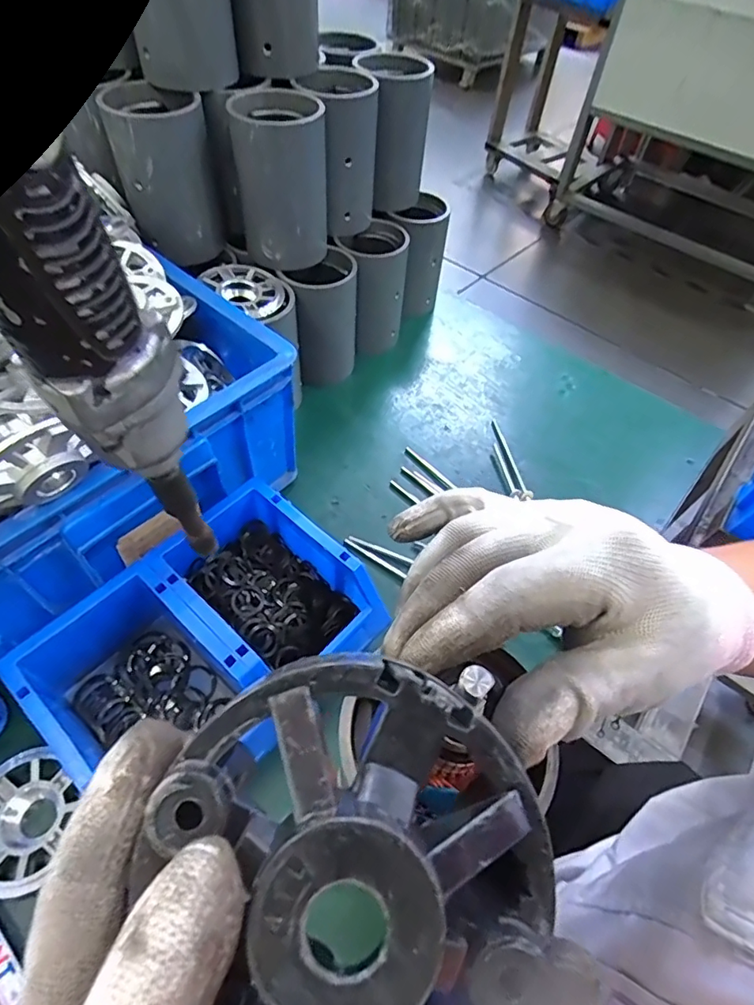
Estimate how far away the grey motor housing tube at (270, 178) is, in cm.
47.7
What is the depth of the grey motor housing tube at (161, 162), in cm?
46.8
